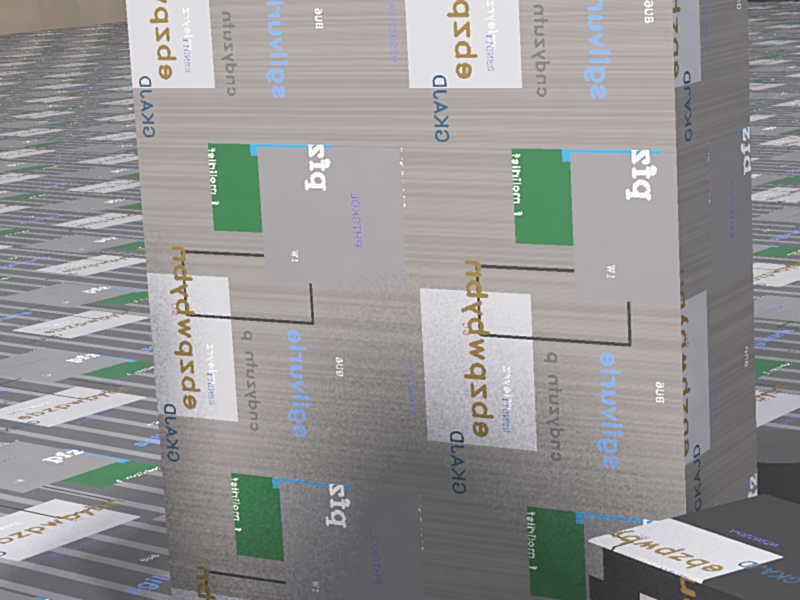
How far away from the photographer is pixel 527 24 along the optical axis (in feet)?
1.971

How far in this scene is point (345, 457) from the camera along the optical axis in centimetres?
66.2

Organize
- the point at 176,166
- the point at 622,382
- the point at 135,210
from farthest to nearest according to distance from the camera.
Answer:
the point at 135,210 → the point at 176,166 → the point at 622,382

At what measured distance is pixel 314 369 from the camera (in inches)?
26.06

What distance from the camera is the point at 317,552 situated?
675mm

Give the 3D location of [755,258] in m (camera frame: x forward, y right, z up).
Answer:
(1.420, 0.243, 0.028)

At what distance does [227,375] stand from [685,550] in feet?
0.611

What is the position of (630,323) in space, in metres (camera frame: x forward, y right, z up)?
(0.602, 0.067, -0.007)

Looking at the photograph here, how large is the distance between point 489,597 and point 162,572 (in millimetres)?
209

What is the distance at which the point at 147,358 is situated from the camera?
3.956 ft

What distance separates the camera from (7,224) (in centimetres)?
176.3

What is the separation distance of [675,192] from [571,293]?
0.150ft

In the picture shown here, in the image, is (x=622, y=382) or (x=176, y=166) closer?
(x=622, y=382)

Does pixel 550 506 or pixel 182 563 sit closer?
pixel 550 506

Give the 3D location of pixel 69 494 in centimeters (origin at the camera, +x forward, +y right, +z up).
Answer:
(93.2, -14.8, -8.7)

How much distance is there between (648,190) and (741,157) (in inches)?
2.00

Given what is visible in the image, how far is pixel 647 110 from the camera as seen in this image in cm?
58.7

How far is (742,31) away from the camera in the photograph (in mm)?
624

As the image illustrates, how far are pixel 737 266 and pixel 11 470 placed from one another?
45.8 cm

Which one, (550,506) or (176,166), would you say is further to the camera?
(176,166)

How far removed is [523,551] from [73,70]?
2925 mm

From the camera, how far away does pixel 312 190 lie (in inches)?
25.56

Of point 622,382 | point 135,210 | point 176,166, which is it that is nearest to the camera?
point 622,382
